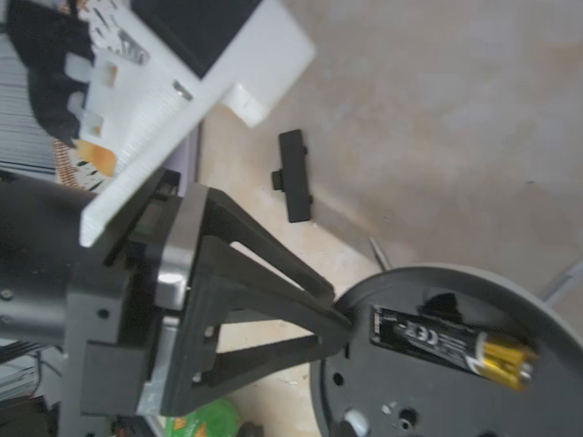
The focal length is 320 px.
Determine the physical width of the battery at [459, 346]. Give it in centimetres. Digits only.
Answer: 1.8
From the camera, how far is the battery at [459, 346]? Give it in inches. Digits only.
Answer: 4.6
